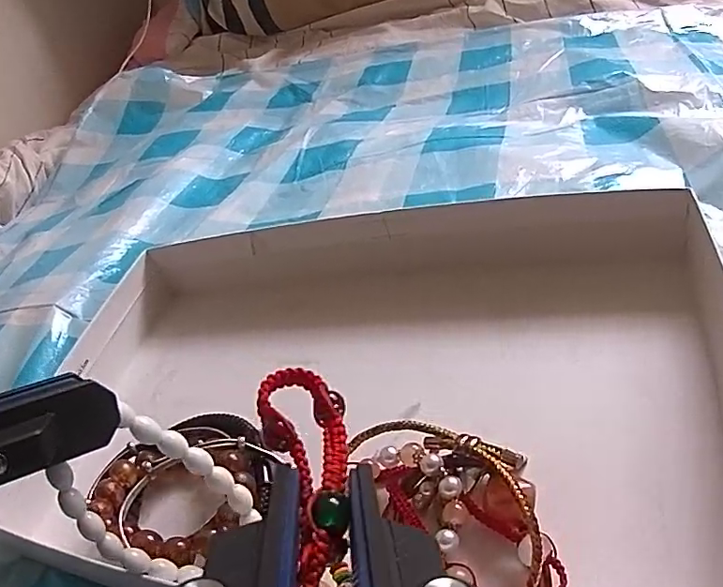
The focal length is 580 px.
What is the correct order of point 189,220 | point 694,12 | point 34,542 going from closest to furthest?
point 34,542
point 189,220
point 694,12

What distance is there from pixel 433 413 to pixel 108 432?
0.121 metres

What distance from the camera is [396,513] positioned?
0.178m

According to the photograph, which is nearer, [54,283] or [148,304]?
[148,304]

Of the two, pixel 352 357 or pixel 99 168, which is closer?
pixel 352 357

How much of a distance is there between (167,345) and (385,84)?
39.9 centimetres

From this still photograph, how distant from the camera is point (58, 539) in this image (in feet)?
0.700

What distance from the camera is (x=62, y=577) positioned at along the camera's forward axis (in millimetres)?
195

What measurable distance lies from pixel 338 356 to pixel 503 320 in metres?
0.074

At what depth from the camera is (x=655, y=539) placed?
0.149 m

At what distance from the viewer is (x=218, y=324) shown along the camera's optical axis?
0.300 metres

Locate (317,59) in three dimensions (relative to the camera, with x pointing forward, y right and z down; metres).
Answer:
(0.718, -0.054, -0.310)

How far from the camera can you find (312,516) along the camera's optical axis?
0.111m

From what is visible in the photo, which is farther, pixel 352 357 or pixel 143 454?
pixel 352 357

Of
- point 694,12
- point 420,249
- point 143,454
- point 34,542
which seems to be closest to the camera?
point 34,542

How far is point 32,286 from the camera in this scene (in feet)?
1.306

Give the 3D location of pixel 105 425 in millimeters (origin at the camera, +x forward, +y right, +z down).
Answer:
(140, -68, 34)

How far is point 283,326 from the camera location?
28.2 centimetres

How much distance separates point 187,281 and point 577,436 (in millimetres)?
229

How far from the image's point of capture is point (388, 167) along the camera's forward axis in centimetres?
39.2

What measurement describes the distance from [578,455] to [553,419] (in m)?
0.018

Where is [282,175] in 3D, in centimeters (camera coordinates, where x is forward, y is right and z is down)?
(44.4, -6.1, -9.3)

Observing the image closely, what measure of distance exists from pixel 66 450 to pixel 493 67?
1.728 ft
